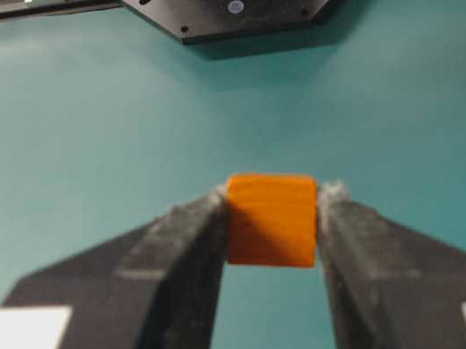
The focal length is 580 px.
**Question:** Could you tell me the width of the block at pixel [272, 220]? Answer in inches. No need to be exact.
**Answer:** approximately 1 inch

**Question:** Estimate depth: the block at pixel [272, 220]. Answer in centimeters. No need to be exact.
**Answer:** approximately 15 centimeters

